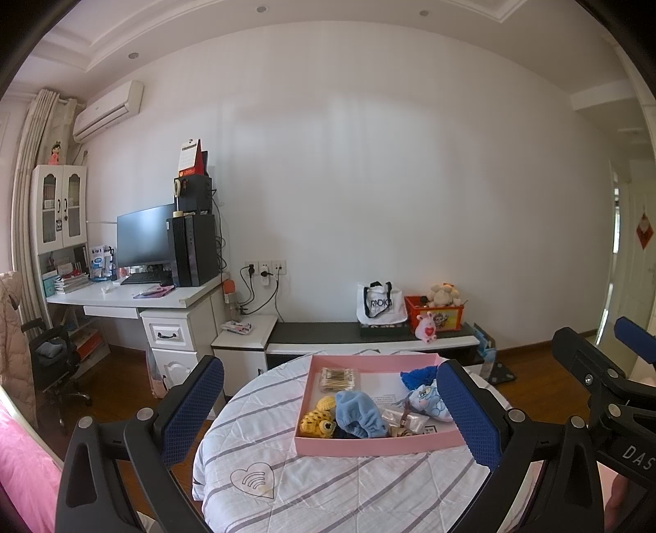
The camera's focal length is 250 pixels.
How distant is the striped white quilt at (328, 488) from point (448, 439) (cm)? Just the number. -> 19.2
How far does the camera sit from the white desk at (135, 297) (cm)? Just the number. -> 103.2
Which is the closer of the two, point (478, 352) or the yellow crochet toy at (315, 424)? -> yellow crochet toy at (315, 424)
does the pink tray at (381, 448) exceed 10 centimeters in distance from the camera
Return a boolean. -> True
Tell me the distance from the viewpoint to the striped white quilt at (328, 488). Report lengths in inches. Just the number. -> 10.5
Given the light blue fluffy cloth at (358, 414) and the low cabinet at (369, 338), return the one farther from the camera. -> low cabinet
